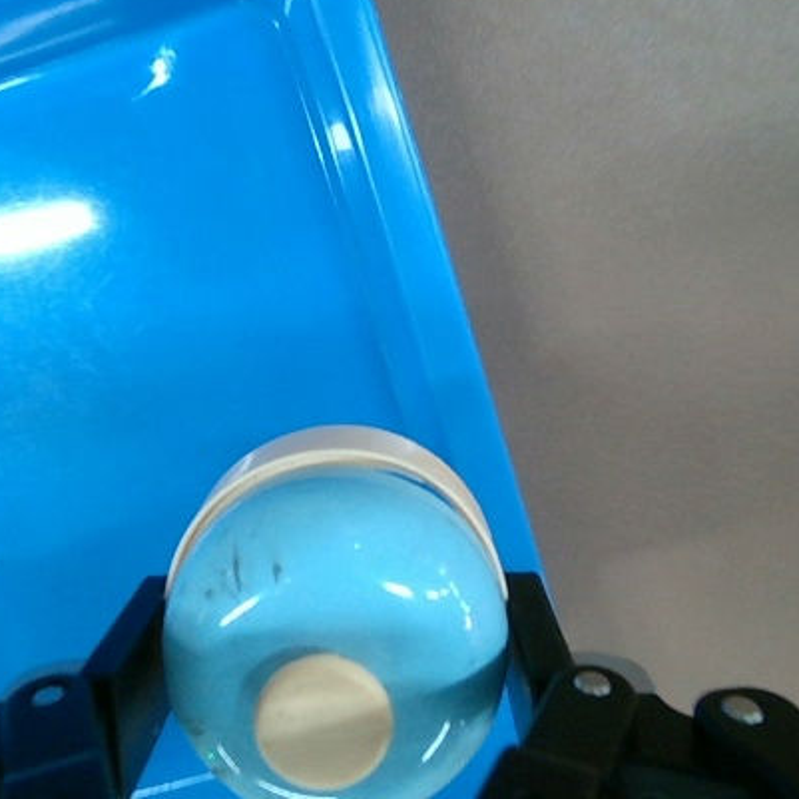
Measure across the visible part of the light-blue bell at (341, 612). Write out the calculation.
Actual span ≈ 5.4 cm
Edges: (166, 612), (507, 612)
Span in the image = 507 − 166 = 341 px
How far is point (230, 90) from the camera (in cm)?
20.8
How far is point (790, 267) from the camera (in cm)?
21.2
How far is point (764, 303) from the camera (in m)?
0.21
